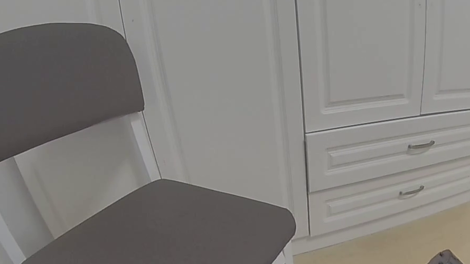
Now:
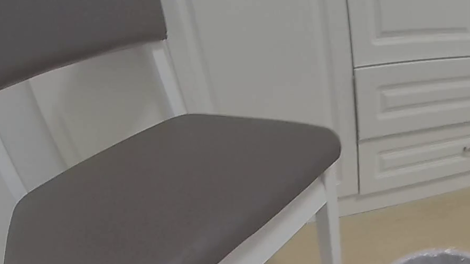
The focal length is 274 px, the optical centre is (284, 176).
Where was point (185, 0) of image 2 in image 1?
[159, 72]
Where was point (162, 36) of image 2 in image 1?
[140, 108]
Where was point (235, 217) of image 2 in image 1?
out of view
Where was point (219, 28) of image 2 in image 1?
[190, 100]
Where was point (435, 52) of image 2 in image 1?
[375, 117]
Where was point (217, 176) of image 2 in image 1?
[206, 256]
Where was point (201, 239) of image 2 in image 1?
out of view
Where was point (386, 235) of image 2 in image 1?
out of view
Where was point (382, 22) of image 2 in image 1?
[330, 94]
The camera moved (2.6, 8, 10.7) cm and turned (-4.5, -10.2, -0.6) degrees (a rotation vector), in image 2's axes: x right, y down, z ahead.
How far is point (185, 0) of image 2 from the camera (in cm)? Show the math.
In image 1: (159, 72)
Lens distortion: too large to triangulate
Depth ~ 49.3 cm
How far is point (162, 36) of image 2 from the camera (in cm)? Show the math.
In image 1: (140, 108)
Lens distortion: too large to triangulate
Depth ~ 47.1 cm
